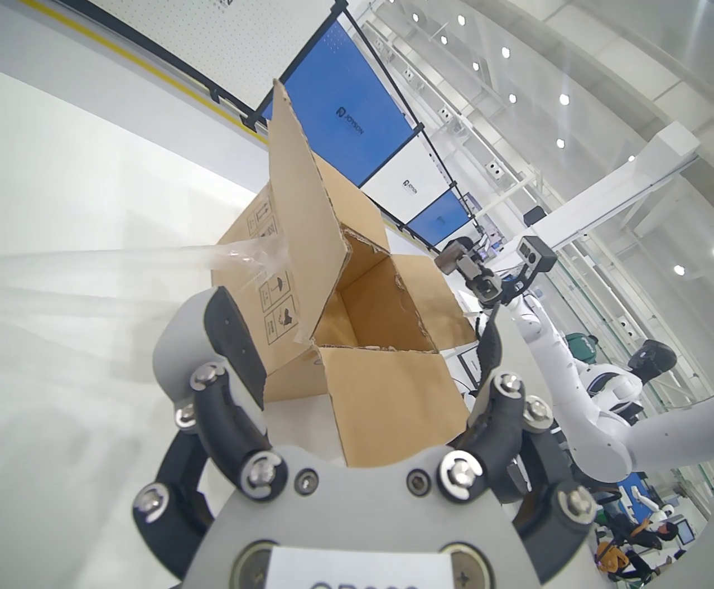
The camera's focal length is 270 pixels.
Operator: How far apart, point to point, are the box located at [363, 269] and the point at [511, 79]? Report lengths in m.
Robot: 8.829 meters
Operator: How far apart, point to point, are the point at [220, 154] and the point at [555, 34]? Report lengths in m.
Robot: 8.296 meters
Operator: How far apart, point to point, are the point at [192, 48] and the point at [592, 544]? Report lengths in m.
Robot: 7.071 meters
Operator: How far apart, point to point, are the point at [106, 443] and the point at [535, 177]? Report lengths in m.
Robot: 8.969 meters
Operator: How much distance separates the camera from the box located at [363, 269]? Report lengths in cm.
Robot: 57.2 centimeters
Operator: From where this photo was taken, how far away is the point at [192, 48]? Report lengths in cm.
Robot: 168.5 centimeters
